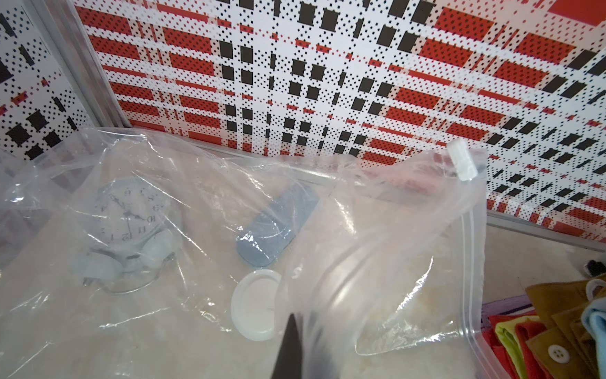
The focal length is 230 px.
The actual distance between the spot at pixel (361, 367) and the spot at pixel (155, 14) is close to 52.3 centimetres.
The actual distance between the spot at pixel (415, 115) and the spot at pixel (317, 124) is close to 17.2 centimetres.
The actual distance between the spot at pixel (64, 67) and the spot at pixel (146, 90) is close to 10.4 centimetres.
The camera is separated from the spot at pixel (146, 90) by 41.6 centimetres.
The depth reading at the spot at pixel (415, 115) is 40.7 centimetres.
